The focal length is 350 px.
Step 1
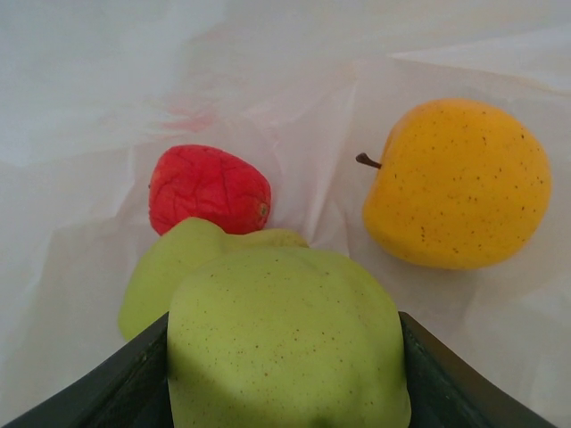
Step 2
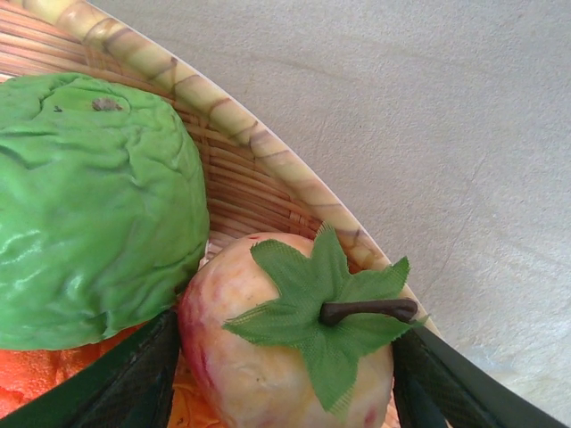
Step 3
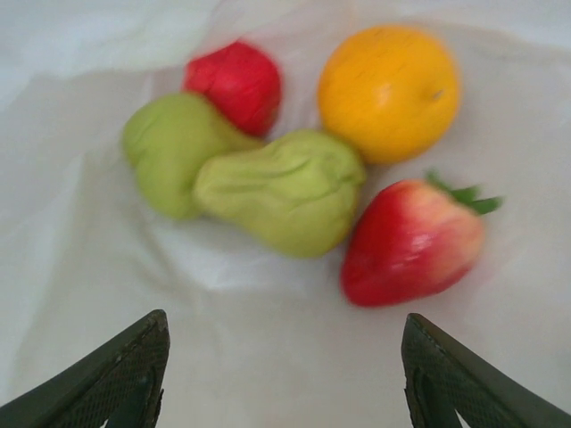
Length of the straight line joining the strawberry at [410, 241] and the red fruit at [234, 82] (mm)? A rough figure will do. 131
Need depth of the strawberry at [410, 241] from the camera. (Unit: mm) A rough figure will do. 170
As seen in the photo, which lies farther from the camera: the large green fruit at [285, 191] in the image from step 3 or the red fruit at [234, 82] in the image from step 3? red fruit
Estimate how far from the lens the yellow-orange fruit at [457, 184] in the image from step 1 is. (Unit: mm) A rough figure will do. 133
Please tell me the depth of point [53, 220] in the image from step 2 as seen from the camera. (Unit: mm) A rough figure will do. 68
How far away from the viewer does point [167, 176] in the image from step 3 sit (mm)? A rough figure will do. 179
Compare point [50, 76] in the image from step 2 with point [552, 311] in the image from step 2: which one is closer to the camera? point [50, 76] in the image from step 2
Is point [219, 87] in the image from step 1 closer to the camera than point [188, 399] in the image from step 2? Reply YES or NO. NO.
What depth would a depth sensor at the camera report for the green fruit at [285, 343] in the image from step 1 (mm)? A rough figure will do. 74
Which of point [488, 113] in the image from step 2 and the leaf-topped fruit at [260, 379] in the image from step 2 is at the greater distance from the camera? point [488, 113] in the image from step 2
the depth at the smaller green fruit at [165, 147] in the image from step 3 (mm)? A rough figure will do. 179
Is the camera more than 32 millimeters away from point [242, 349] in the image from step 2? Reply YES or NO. YES.
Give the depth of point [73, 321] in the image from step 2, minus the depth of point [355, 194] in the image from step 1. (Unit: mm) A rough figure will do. -143
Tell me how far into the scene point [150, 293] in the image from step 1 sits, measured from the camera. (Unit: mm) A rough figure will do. 125
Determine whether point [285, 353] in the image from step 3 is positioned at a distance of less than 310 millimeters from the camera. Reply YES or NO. YES.
